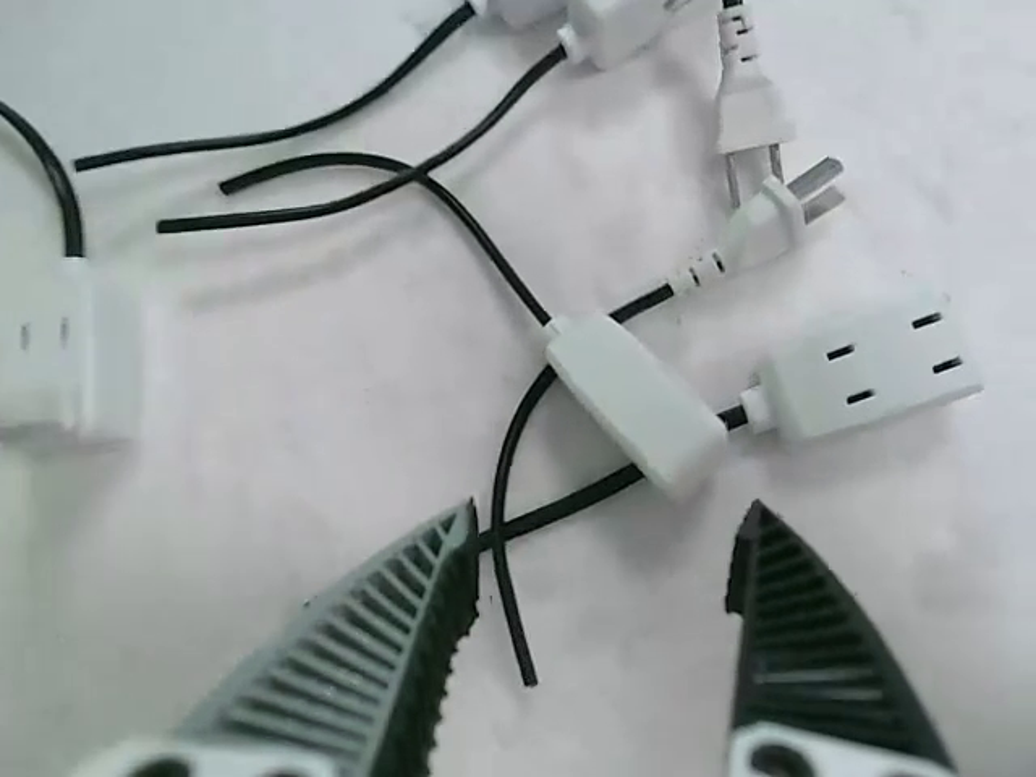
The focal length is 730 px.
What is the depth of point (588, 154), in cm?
19.8
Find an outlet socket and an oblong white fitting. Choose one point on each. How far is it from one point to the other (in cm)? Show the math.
Outlet socket: at (873, 369), depth ≈ 18.4 cm
Oblong white fitting: at (635, 399), depth ≈ 18.6 cm
Gap in the image plane ≈ 5.9 cm
Depth gap = 18.6 - 18.4 = 0.2 cm
Distance = √(gap in the image plane² + depth gap²) = √(5.9² + 0.2²) = 5.9 cm
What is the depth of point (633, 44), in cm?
20.0
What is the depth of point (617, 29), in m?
0.20
